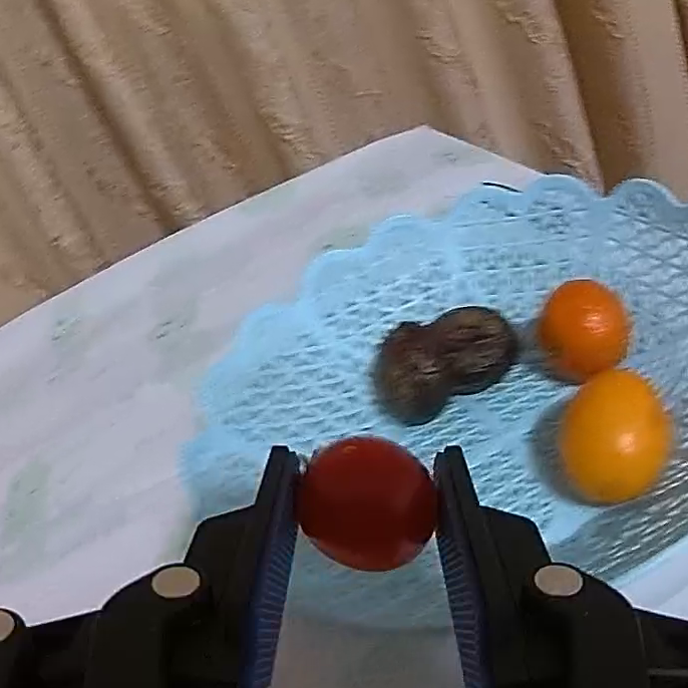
Input: To set a block down between the red tomato at pixel (364, 503) and the larger orange-yellow fruit at pixel (615, 440) in the image, which side of the larger orange-yellow fruit at pixel (615, 440) should it go on, left or right?
Output: Left.
Input: Scanning the picture left to right like English text, which would you reach first, the larger orange-yellow fruit at pixel (615, 440) or the dark brown fruit at pixel (475, 340)?
Output: The dark brown fruit.
Input: Turning the picture a quarter turn counterclockwise, is the small orange at pixel (581, 331) then above or below the dark brown fruit at pixel (475, 340)?
Output: Above.
Input: Always grabbing the leftmost remaining item in view, which of the small orange at pixel (581, 331) or the red tomato at pixel (364, 503) gets picked second?
Output: The small orange.
Input: A rangefinder aimed at the larger orange-yellow fruit at pixel (615, 440) accidentally measured the red tomato at pixel (364, 503) instead. Is the resulting reading for the larger orange-yellow fruit at pixel (615, 440) too high or too low?
Output: Too low.
